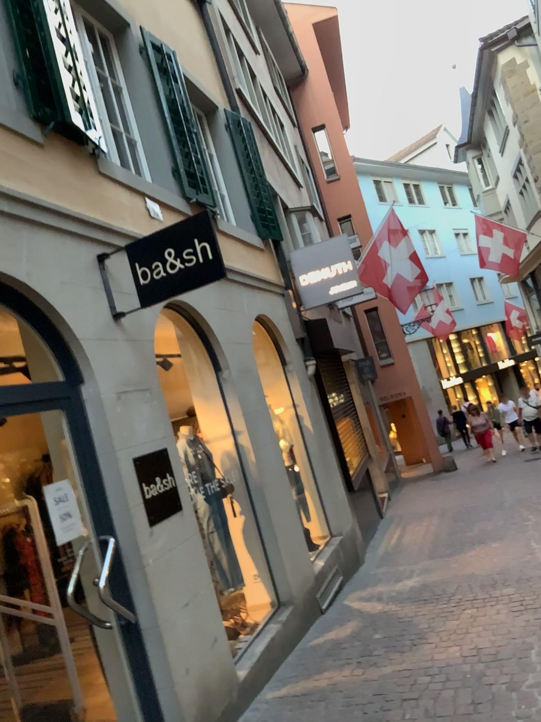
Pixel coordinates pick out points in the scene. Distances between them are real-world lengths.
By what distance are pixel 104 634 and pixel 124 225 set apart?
2.59m

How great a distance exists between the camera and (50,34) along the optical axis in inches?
147

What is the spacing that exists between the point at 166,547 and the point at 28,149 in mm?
2384

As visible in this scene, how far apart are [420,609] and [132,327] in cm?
306

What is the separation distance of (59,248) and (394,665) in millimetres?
3248

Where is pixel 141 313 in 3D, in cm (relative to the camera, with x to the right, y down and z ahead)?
(-85, -27, 399)

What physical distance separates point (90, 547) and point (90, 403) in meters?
0.77

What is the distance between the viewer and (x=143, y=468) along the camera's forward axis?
3.52 meters

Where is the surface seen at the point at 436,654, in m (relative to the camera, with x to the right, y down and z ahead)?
(1.06, 1.91, 3.82)

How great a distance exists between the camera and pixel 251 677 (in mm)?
4039

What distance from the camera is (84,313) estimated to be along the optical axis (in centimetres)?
341

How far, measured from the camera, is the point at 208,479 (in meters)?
4.84

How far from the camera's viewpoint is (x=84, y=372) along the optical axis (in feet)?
10.9

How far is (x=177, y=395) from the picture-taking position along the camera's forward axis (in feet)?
14.8

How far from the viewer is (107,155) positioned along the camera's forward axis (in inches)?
168

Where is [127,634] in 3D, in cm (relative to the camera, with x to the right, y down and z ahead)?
(-77, 152, 325)

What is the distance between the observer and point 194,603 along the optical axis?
3.63 metres

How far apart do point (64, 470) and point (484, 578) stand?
355 cm
